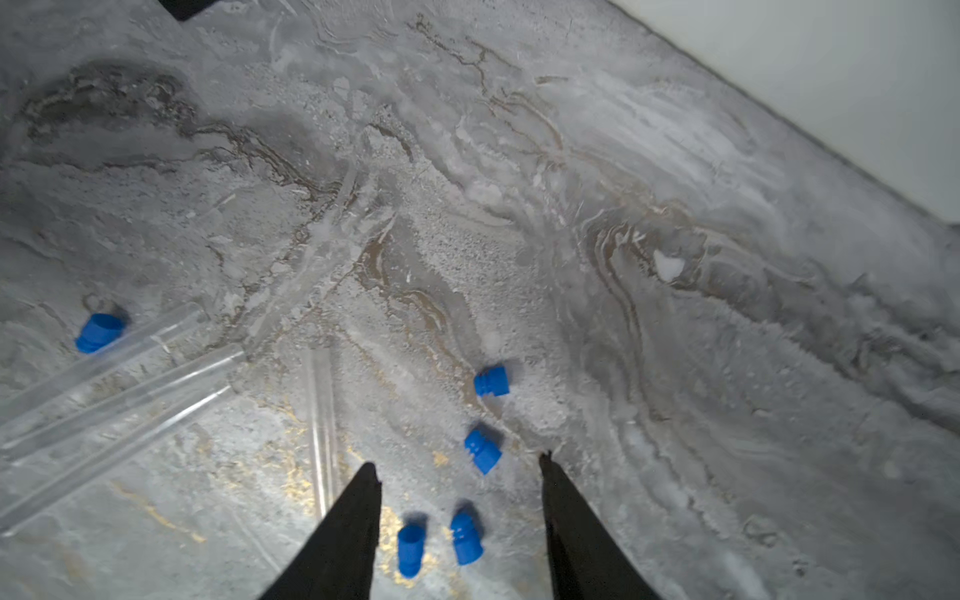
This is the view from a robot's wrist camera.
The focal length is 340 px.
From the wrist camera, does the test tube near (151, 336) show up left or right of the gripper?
The answer is left.
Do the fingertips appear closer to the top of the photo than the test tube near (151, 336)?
No.
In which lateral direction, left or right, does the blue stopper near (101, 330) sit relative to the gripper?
From what I can see, left.
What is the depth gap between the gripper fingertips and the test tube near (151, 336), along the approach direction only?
The test tube near (151, 336): 4.4in.
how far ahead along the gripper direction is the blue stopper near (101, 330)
Estimated 4.1in.
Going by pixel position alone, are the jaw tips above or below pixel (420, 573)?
In the camera image, the jaw tips are above pixel (420, 573).
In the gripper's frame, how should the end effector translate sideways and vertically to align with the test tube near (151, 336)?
Move the gripper 7.7in left and 1.1in down.
